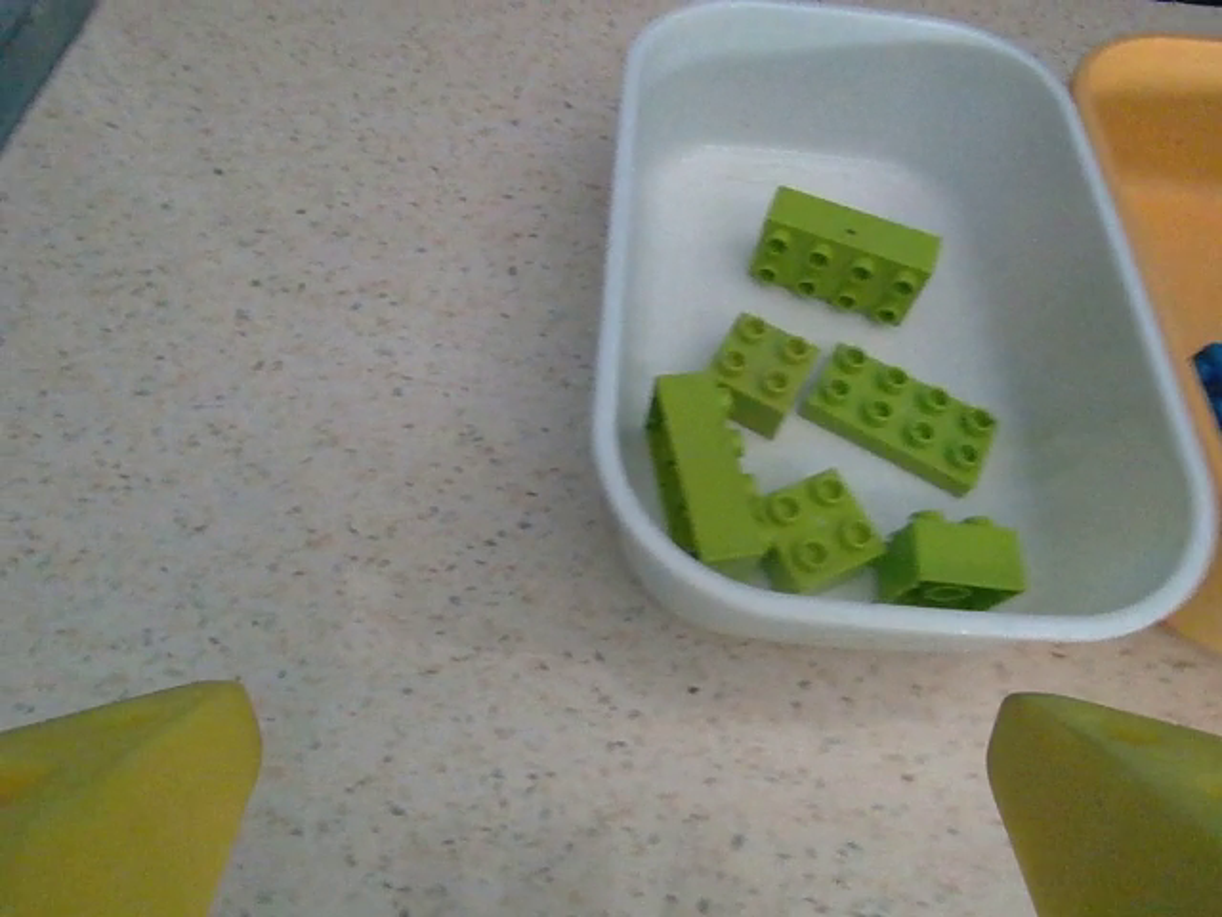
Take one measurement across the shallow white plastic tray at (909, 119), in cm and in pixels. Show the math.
Real span ~ 16.0 cm
Edge pixels: (604, 310), (1162, 348)
Span in pixels = sqrt((1162 - 604)**2 + (348 - 310)**2) = 559 px
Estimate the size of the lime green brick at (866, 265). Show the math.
Real span ~ 6.2 cm
Edge pixels: (760, 231), (924, 284)
Span in pixels = sqrt((924 - 760)**2 + (284 - 231)**2) = 172 px
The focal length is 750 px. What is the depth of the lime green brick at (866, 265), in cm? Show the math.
Distance = focal length * real span / span in pixels = 750 * 6.2 / 172 = 27.0 cm
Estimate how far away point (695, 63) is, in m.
0.296
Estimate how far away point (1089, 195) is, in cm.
24.3
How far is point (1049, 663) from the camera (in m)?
0.234
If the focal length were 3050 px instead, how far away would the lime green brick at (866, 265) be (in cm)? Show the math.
Distance = focal length * real span / span in pixels = 3050 * 6.2 / 172 = 109.9 cm
